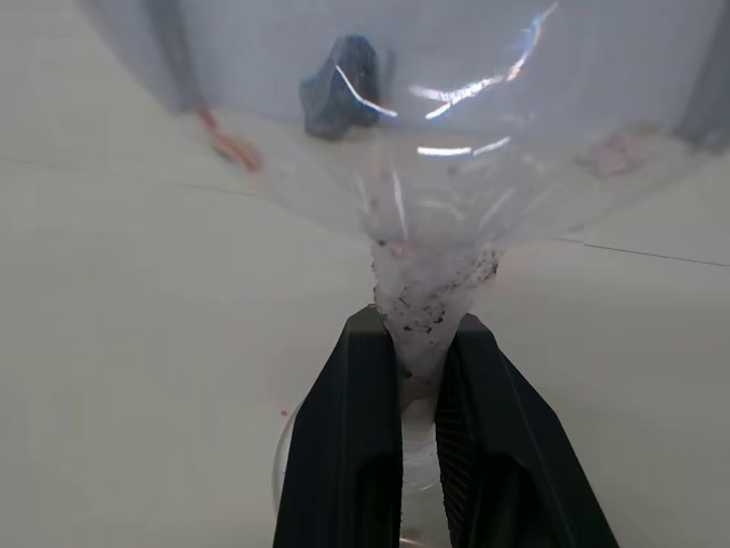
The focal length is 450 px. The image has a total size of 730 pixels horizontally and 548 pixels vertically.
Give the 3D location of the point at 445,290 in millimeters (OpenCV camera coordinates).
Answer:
(12, 2, 66)

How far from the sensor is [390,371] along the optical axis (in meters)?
0.067

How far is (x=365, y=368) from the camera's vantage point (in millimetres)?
67

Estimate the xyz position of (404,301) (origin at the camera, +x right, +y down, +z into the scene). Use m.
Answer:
(0.006, 0.004, 0.067)

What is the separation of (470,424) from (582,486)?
1.6cm

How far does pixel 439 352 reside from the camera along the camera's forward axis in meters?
0.074

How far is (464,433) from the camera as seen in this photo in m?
0.064

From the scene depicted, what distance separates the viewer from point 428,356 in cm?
7.4

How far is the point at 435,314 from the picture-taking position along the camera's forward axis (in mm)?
68

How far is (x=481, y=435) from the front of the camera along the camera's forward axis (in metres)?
0.061

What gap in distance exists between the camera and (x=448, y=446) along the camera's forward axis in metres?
0.073

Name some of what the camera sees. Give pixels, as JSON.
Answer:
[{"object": "wine glass", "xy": [426, 299]}]
